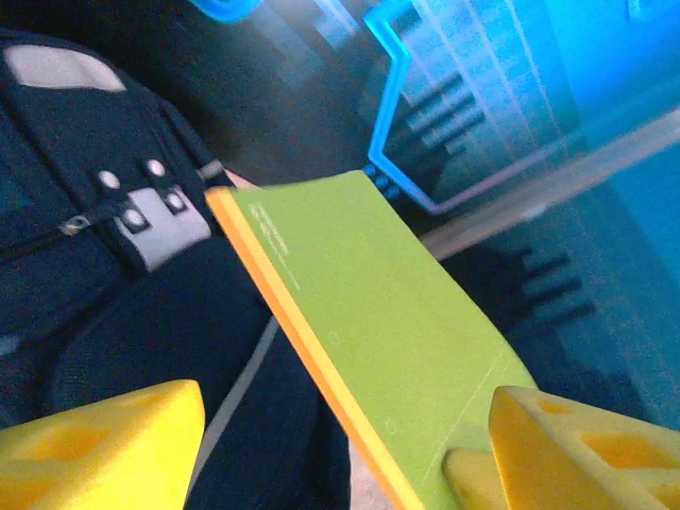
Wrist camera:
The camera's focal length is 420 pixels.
In camera coordinates, the point at column 340, row 119 has a depth of fifty-one centimetres.
Measured from the camera, the navy fabric student bag at column 97, row 267 is twenty-seven centimetres away.
The 3D distance between the point at column 91, row 80 and the point at column 340, row 119 comes to twenty-seven centimetres.
The distance from the camera to the point at column 413, row 474 comes out to eighteen centimetres.
Between the point at column 41, row 318 and the point at column 301, row 486, the one more in the foreground is the point at column 41, row 318.
From the look of it, the point at column 279, row 29 is forty centimetres from the camera.
